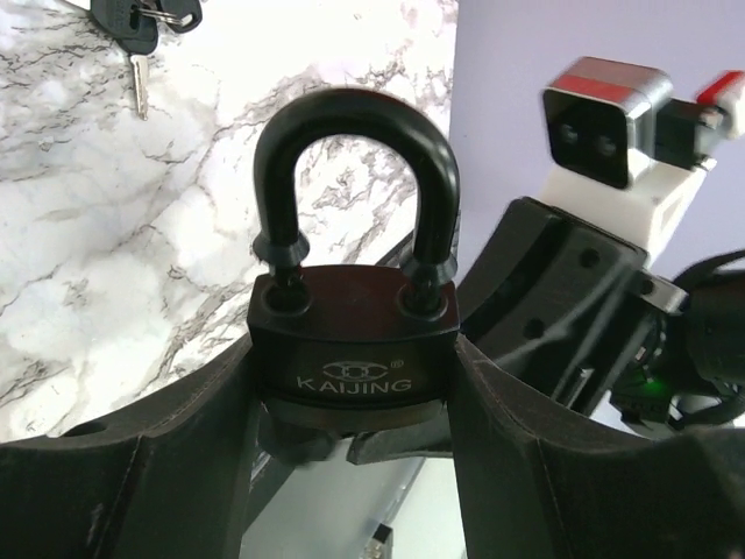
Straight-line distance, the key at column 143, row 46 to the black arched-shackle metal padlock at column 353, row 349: 8.2in.
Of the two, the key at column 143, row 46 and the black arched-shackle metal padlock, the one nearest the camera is the black arched-shackle metal padlock.
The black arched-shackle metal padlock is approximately 1.7in in width.
